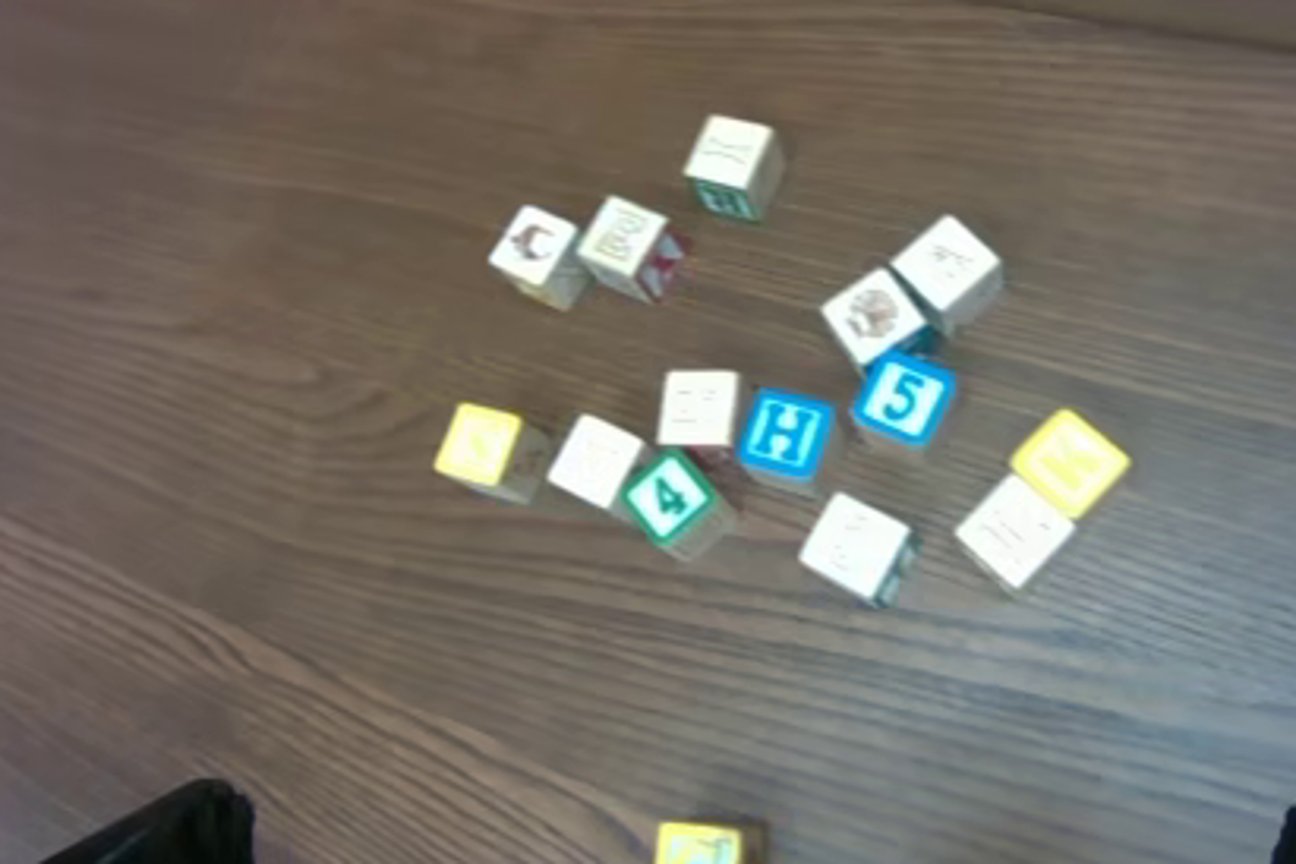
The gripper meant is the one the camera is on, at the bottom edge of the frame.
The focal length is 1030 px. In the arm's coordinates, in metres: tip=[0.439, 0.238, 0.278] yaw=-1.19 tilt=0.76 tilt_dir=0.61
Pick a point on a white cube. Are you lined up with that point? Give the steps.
White cube: at (947, 266)
Spot straight below the gripper: (964, 803)
Gap right in the picture ≈ 0.004 m
Gap up in the picture ≈ 0.196 m
Picture right, in the arm's axes = (cos(yaw), sin(yaw)) = (cos(-1.19), sin(-1.19)) = (0.372, -0.928)
Picture up, in the arm's axes = (-sin(yaw), cos(yaw)) = (0.928, 0.372)
Move = gap right × picture right + gap up × picture up = 0.004 × (0.372, -0.928) + 0.196 × (0.928, 0.372) = (0.183, 0.069) m
New position = tip + move = (0.439, 0.238) + (0.183, 0.069) = (0.622, 0.307) m
Length of the move = √(0.183² + 0.069²) = 0.196 m
Lined up (within 0.02 m)? 0.196 ≥ 0.02, so no
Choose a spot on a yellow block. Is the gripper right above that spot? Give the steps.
Yellow block: at (1067, 458)
Spot straight below the gripper: (964, 803)
Gap right in the picture ≈ 0.042 m
Gap up in the picture ≈ 0.116 m
Picture right, in the arm's axes = (cos(yaw), sin(yaw)) = (cos(-1.19), sin(-1.19)) = (0.372, -0.928)
Picture up, in the arm's axes = (-sin(yaw), cos(yaw)) = (0.928, 0.372)
Move = gap right × picture right + gap up × picture up = 0.042 × (0.372, -0.928) + 0.116 × (0.928, 0.372) = (0.123, 0.004) m
New position = tip + move = (0.439, 0.238) + (0.123, 0.004) = (0.562, 0.242) m
Length of the move = √(0.123² + 0.004²) = 0.123 m
Lined up (within 0.02 m)? 0.123 ≥ 0.02, so no
